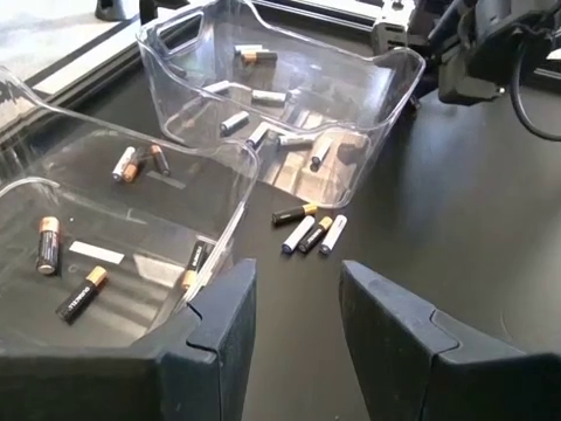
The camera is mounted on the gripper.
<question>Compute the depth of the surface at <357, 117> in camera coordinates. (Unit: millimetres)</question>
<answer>The surface at <357, 117> sits about 498 mm away.</answer>
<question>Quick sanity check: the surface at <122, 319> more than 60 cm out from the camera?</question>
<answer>no</answer>
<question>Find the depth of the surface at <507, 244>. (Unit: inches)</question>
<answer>About 15 in from the camera.</answer>
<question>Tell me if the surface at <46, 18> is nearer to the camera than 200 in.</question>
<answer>yes</answer>
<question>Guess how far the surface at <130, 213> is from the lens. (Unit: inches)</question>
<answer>13 in.</answer>
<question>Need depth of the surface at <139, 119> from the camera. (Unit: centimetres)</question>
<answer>Depth: 44 cm.</answer>
